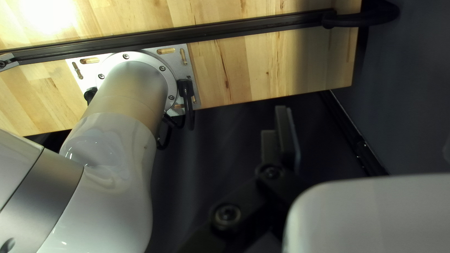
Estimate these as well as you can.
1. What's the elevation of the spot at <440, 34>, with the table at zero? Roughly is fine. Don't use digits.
Nine centimetres
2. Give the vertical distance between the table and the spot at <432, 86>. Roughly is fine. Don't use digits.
Ten centimetres
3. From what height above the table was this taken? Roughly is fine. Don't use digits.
Forty-five centimetres
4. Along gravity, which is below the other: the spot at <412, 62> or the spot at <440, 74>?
The spot at <412, 62>
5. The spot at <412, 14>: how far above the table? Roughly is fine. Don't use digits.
Three centimetres
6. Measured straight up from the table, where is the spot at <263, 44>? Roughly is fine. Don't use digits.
Zero centimetres
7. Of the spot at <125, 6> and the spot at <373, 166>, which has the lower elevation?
The spot at <125, 6>
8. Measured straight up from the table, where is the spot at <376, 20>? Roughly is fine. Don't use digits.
Five centimetres
